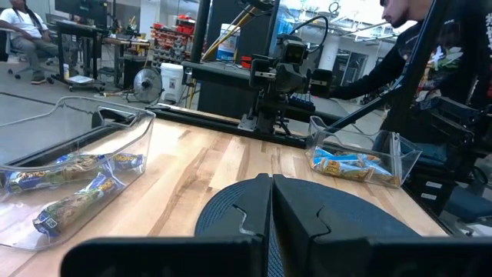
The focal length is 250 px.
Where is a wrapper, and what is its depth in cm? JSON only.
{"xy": [62, 212], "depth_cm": 35.0}
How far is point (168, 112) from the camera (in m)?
1.00
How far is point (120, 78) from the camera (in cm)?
402.5
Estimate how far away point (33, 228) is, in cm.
33.0
